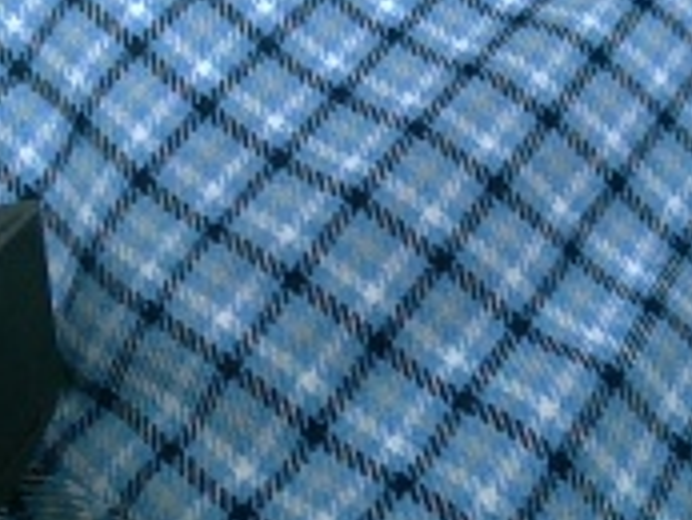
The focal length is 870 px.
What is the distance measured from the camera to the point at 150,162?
0.100 meters

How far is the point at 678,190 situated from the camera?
0.104 metres

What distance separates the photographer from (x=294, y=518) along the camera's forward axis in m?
0.089

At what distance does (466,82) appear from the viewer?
0.340ft

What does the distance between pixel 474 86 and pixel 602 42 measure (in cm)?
1.8

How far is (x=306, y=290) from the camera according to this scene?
0.096 metres

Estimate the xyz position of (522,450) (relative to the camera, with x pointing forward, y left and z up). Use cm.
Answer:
(9.3, -1.9, -2.0)

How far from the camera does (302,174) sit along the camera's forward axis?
10.0 cm

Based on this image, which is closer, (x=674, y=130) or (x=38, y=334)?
(x=38, y=334)

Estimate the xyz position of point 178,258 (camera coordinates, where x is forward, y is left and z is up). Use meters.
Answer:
(0.097, 0.019, 0.000)

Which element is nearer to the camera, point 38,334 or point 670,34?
point 38,334

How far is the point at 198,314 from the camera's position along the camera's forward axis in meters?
0.096

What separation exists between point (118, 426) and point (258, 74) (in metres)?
0.044

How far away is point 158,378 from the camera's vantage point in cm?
9.5

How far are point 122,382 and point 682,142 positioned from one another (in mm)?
72

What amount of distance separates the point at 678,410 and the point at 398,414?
0.104ft

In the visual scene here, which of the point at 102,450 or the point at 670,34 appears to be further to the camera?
the point at 670,34

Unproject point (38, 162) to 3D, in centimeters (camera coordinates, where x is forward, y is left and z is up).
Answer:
(10.0, 3.6, 1.1)

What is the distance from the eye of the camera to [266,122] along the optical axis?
10.2cm

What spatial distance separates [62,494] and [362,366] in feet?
0.107

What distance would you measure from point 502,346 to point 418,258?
0.044ft
